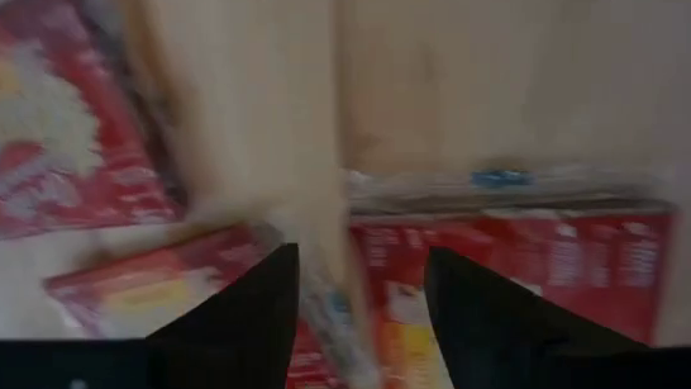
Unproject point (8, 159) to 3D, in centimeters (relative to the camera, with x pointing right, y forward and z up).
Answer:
(-15.6, 18.2, 1.6)

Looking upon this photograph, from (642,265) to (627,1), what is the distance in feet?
0.259

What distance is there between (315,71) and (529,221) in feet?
0.287

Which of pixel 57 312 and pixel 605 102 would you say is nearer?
pixel 605 102

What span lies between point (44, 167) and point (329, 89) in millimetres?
138

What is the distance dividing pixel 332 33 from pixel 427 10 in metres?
0.031

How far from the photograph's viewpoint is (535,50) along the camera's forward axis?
12.4cm

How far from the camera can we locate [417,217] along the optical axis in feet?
0.486

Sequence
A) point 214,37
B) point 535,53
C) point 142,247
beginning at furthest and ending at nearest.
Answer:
point 142,247
point 214,37
point 535,53

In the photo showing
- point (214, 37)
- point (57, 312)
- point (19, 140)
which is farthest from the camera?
point (57, 312)

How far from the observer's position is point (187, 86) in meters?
0.159

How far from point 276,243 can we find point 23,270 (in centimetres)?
18.8

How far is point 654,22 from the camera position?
0.372 ft

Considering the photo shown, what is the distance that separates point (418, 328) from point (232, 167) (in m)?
0.101

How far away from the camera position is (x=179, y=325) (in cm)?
6.3

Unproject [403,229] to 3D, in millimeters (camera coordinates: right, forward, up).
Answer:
(21, 149, -13)

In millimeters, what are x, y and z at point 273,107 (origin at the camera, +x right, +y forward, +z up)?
(-27, 154, 33)

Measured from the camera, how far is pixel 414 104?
140mm

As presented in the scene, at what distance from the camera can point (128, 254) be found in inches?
8.43

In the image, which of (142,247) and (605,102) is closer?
(605,102)

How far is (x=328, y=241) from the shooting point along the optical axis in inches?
6.94

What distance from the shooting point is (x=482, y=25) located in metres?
0.124
